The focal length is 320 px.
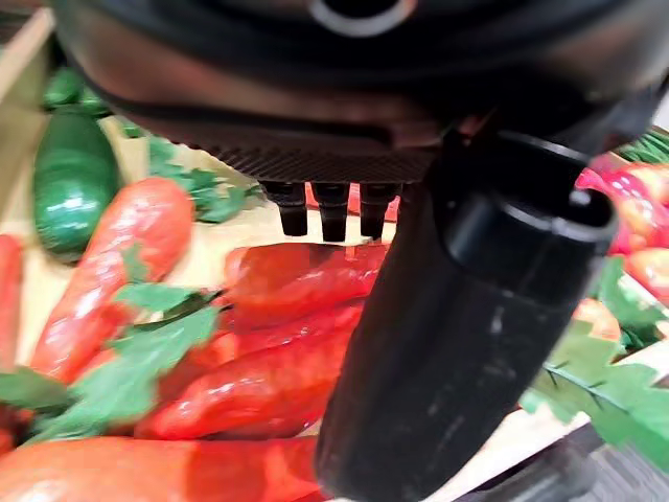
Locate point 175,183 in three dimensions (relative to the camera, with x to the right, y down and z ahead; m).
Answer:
(-0.115, -0.052, 0.206)

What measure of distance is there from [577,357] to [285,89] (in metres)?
0.150

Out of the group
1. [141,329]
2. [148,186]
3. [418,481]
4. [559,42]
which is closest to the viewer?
[559,42]

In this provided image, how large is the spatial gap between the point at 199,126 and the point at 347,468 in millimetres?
73

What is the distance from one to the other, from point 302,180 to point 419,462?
0.070m

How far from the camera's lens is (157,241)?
17.8 centimetres

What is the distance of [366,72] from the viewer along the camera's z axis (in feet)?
0.146

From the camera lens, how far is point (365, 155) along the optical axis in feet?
0.211

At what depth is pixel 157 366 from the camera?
0.118m

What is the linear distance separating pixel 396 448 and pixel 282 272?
10.0cm

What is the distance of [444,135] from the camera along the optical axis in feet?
0.182

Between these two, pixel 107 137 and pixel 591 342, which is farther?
pixel 107 137

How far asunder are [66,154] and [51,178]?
0.023 metres

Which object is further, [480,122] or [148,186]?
[148,186]

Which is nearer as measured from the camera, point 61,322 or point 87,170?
point 61,322

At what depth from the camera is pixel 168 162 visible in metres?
0.229

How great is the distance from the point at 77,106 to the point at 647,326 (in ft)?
1.488

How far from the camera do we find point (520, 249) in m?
0.043

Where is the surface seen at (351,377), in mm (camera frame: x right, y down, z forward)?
(0, 21, 59)

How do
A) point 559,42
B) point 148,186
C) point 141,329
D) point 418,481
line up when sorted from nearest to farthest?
point 559,42, point 418,481, point 141,329, point 148,186

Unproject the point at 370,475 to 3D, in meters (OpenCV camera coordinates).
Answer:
(0.004, 0.043, 0.065)

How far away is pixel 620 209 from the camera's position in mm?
302

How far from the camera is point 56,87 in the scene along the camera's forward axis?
10.36 inches
